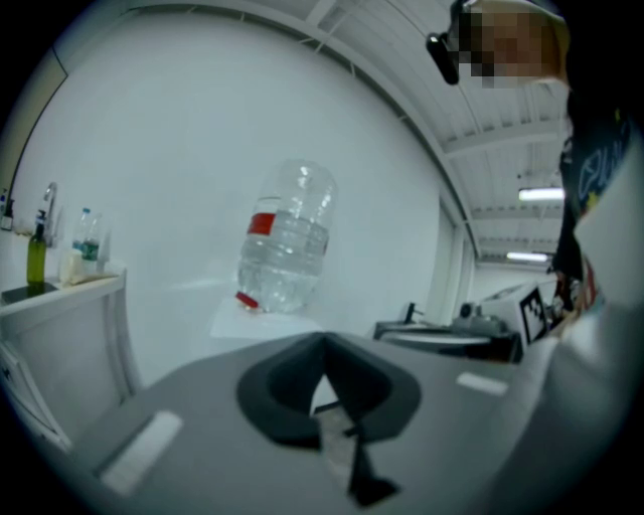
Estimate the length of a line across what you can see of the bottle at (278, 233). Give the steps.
Real size: about 21.1 cm
Edge pixels: (248, 227), (326, 245)
Size in pixels = sqrt((326 - 248)^2 + (245 - 227)^2) = 80 px
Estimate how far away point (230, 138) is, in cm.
49.3
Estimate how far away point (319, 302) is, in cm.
75.6
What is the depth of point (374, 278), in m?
0.984
